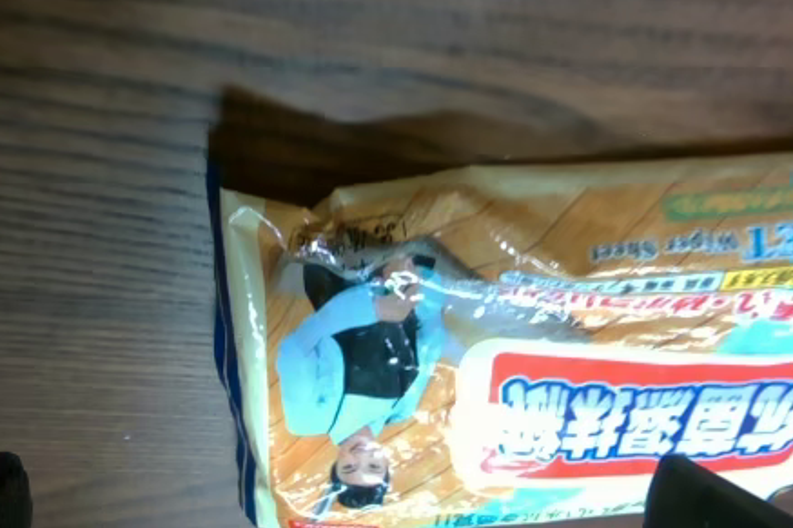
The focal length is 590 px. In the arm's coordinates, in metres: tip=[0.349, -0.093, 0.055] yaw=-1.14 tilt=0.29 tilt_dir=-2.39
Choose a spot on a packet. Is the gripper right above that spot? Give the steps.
Packet: pixel (509, 329)
Spot straight below the gripper: (305, 300)
Gap right in the picture ≈ 0.046 m
Gap up in the picture ≈ -0.010 m
Picture right, in the arm's axes = (cos(yaw), sin(yaw)) = (cos(-1.14), sin(-1.14)) = (0.418, -0.909)
Picture up, in the arm's axes = (-sin(yaw), cos(yaw)) = (0.909, 0.418)
Move = gap right * picture right + gap up * picture up = 0.046 * (0.418, -0.909) + (-0.010) * (0.909, 0.418) = (0.010, -0.046) m
New position = tip + move = (0.349, -0.093) + (0.010, -0.046) = (0.359, -0.139) m
Length of the move = sqrt(0.010^2 + (-0.046)^2) = 0.047 m
Lined up (within 0.02 m)? 0.047 >= 0.02, so no
